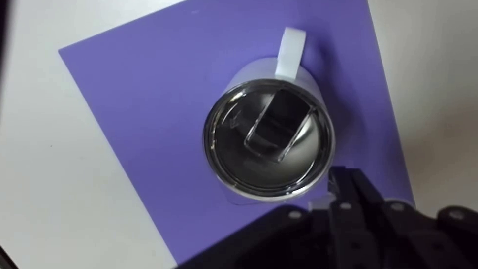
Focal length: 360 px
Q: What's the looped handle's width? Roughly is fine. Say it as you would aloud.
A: fifteen millimetres
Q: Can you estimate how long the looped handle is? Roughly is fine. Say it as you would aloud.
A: thirty-one millimetres
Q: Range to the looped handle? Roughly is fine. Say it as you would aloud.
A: two hundred thirty-one millimetres
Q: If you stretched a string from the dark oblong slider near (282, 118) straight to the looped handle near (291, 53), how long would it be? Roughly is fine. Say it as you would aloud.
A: forty-two millimetres
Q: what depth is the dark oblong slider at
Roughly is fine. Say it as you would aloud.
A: two hundred thirty-five millimetres
